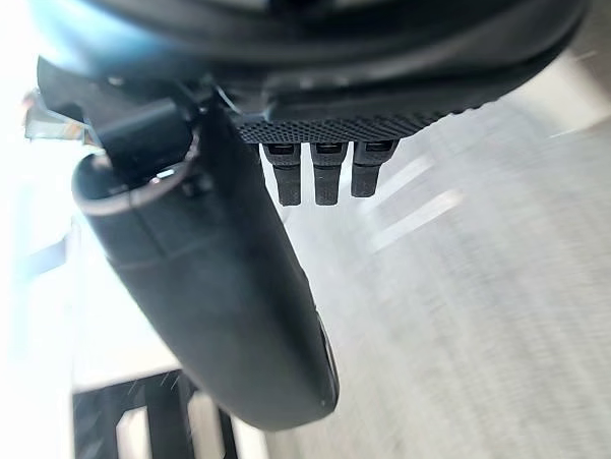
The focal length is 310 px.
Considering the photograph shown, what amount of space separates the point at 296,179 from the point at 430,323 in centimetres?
66.5

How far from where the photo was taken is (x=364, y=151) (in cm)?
12.0

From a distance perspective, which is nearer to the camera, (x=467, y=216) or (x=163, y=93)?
(x=163, y=93)

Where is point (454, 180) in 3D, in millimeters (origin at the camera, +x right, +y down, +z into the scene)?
(314, -103, 645)

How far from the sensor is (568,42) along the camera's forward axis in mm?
55

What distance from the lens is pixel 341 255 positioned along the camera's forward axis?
0.926m

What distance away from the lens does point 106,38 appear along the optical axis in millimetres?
43

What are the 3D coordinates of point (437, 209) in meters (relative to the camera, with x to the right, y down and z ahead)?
(0.291, -0.045, 0.676)

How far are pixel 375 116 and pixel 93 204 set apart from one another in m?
0.053

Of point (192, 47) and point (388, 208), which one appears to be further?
point (388, 208)

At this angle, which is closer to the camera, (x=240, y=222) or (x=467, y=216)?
(x=240, y=222)

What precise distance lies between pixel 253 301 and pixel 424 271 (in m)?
0.714

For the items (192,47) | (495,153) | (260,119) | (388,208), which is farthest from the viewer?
(388,208)

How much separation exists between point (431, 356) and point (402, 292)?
0.503 ft

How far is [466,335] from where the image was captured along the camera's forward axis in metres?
0.635

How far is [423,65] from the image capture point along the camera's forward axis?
0.163 feet

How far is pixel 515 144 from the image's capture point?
553 mm

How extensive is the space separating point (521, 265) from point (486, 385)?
251 millimetres

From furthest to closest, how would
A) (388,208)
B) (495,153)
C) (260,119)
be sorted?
(388,208) → (495,153) → (260,119)

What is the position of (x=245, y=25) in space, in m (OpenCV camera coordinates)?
(-0.008, -0.029, 0.043)

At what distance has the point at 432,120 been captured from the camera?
6.8 centimetres

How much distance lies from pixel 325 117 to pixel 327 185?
0.093 metres

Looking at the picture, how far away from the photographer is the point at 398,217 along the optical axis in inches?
29.84
